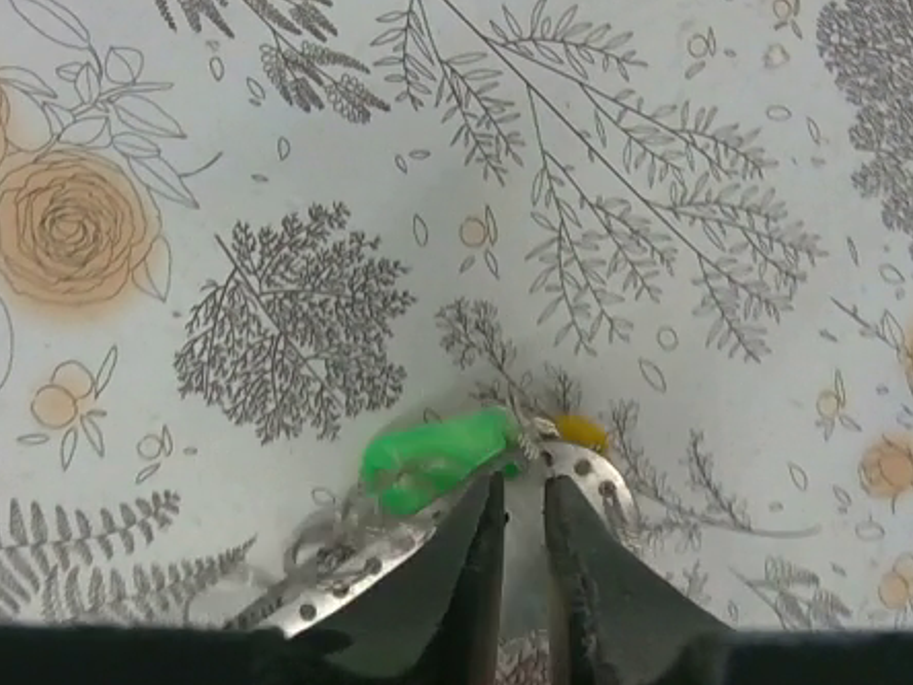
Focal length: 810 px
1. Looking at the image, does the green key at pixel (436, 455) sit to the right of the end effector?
Nope.
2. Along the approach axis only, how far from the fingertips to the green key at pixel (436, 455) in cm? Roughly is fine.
4 centimeters.
